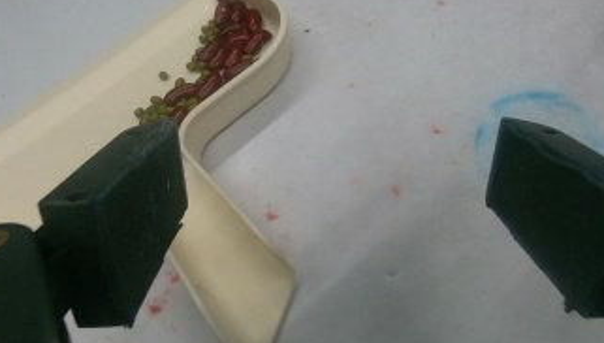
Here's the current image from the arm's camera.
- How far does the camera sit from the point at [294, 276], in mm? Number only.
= 137
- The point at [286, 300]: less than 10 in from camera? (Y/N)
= Y
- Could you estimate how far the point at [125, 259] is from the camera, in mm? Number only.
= 76
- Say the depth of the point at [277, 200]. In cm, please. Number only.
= 15.4
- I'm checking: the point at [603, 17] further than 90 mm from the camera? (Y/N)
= Y
